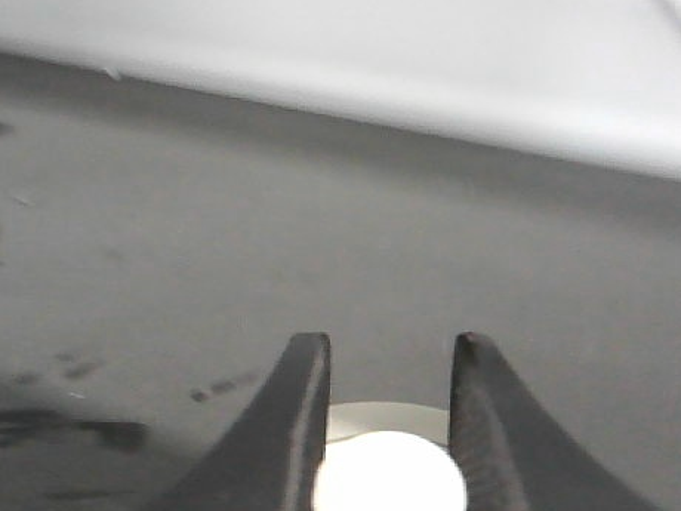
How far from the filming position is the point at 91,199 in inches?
24.63

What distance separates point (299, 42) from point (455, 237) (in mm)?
384

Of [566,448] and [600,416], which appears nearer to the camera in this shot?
[566,448]

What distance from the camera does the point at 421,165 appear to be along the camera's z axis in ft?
2.378

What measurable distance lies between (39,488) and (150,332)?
12.5 centimetres

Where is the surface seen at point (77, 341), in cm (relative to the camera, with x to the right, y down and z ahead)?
(-15.0, 4.9, 44.2)

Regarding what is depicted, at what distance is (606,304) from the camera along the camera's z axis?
0.494 metres

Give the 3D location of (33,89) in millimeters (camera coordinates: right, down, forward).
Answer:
(-365, -200, 904)

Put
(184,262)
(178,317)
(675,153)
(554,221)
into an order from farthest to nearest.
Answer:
(675,153) > (554,221) > (184,262) > (178,317)

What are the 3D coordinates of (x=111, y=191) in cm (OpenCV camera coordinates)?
(-19.2, -5.5, 64.0)

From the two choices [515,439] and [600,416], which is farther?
[600,416]

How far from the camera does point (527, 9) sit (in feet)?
2.353

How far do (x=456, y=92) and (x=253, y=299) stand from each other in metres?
0.411

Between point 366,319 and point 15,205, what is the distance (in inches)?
12.49

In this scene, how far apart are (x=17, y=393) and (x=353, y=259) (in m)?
0.236

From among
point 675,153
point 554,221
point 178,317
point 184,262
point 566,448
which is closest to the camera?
point 566,448

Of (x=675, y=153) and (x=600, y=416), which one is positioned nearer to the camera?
(x=600, y=416)

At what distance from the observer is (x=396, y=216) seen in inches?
24.10

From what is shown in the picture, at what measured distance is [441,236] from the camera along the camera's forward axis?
0.583 m

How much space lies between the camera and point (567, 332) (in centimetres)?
46.3

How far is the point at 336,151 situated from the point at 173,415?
418 mm

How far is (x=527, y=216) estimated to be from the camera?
61.9 cm

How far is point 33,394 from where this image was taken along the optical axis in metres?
0.400
